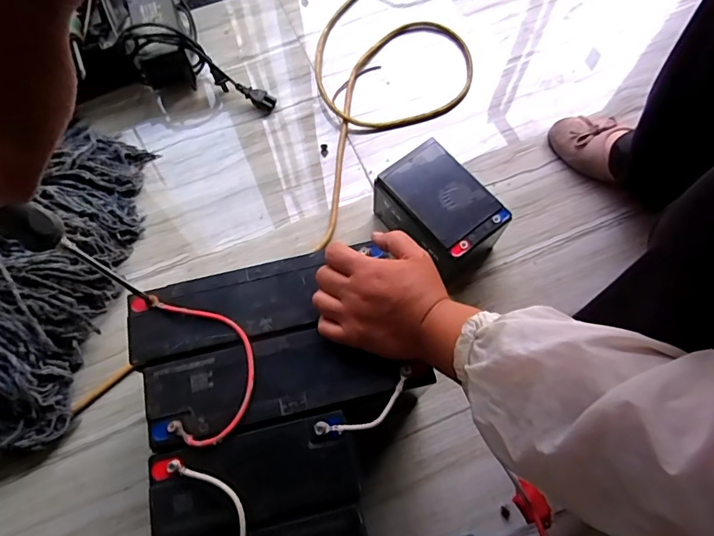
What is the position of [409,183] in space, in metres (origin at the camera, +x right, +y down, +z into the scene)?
(0.065, -0.105, 0.574)

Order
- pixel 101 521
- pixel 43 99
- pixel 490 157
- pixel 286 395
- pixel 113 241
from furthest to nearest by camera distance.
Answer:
pixel 490 157
pixel 113 241
pixel 101 521
pixel 286 395
pixel 43 99

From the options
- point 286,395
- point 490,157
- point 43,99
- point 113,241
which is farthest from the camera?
point 490,157

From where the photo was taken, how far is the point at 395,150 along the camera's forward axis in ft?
2.33

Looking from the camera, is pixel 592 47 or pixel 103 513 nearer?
pixel 103 513

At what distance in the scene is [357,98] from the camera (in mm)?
741

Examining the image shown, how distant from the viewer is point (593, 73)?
74.6 centimetres

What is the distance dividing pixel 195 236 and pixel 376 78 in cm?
38.8

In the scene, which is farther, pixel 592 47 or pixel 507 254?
pixel 592 47

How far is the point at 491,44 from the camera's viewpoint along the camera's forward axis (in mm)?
782

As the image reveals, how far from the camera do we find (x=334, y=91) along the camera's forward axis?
2.452 ft

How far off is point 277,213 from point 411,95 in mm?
294

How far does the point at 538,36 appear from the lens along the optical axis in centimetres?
78.1

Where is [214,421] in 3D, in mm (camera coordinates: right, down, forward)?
(-126, 136, 408)

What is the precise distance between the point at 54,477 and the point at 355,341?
1.388 feet

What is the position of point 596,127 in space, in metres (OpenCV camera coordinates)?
(0.343, -0.202, 0.662)

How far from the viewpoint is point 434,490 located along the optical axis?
0.54 m

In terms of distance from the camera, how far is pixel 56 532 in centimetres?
52.8

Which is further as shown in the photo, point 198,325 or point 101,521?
point 101,521

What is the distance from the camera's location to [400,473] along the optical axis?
21.33 inches

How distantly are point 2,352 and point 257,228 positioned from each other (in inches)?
13.17

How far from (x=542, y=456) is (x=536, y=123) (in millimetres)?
596

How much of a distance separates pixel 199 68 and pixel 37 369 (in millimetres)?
507
